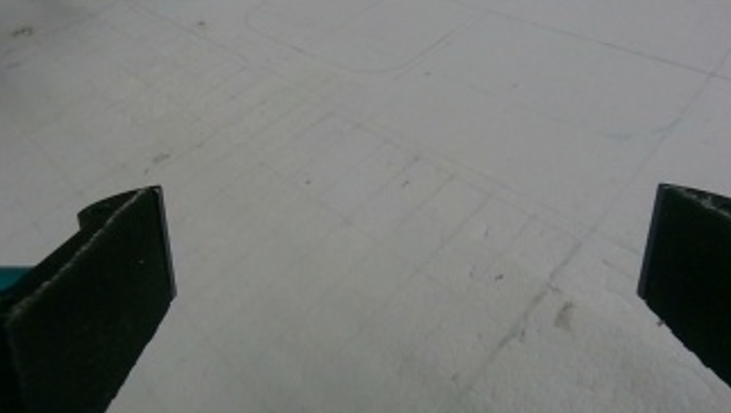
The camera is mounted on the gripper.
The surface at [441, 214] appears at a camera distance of 20.5 centimetres.
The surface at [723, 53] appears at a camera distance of 25.5 centimetres.
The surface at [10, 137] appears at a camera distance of 28.0 centimetres.
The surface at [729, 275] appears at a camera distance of 7.4 centimetres.
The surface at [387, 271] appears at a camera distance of 19.0 centimetres.
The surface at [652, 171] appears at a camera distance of 20.8 centimetres.
